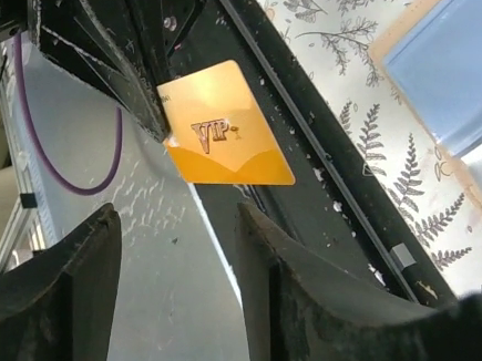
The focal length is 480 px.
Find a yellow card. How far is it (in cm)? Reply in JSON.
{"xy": [223, 147], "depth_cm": 20.6}
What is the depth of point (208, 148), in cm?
21.6
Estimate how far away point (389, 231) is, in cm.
29.0
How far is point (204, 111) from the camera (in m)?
0.203
